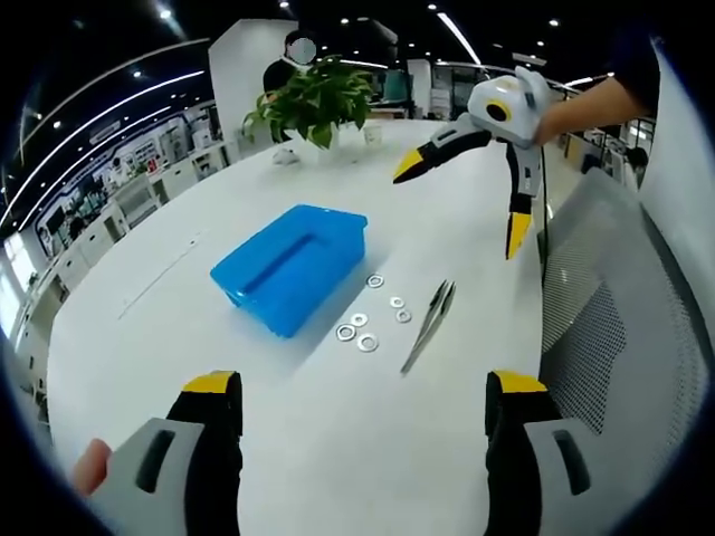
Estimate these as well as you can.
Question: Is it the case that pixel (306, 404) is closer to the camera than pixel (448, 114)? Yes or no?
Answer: yes

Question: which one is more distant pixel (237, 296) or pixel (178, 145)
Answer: pixel (178, 145)

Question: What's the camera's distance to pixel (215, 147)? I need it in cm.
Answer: approximately 226.5 cm

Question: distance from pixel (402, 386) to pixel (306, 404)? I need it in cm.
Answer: approximately 8.2 cm

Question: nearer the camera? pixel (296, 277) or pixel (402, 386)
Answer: pixel (402, 386)

